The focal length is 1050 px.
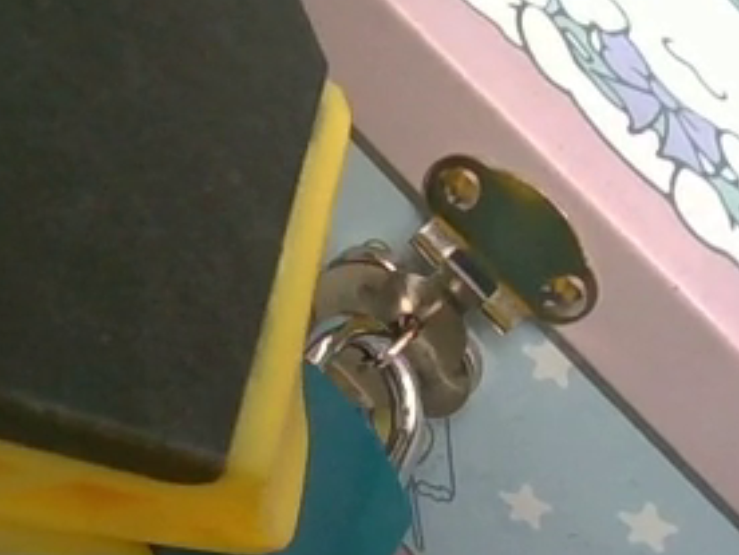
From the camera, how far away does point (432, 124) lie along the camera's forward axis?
113 millimetres

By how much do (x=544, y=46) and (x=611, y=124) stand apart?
0.46 inches

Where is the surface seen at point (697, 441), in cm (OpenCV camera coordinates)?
(3.5, 1.7, 11.5)

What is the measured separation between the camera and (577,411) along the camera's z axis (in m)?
0.122

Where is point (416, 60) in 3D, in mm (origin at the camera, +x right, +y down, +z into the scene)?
(5, -23, 110)

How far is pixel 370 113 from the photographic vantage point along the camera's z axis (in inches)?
4.56

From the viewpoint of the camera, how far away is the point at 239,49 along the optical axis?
0.070 metres

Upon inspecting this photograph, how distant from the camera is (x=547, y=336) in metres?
0.119

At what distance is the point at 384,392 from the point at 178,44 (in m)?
0.066

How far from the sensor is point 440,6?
0.113m

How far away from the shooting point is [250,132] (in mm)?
69

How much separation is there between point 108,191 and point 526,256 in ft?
0.216

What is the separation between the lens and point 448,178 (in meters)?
0.115

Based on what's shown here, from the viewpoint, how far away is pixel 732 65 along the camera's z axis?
0.146m

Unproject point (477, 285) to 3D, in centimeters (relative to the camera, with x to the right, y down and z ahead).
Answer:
(1.2, 0.1, 11.8)

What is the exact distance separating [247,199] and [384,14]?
0.157ft
